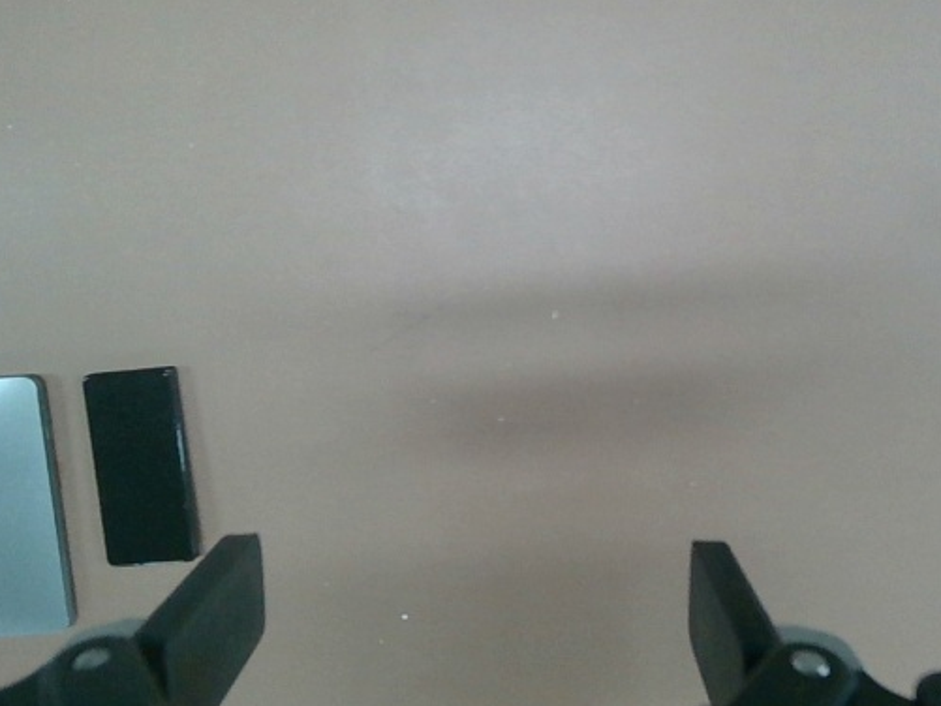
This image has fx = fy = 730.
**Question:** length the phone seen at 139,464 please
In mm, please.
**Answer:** around 157 millimetres

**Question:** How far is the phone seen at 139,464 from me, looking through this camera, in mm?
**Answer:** About 573 millimetres from the camera.

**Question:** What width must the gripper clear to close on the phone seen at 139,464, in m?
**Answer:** Somewhere near 0.075 metres.

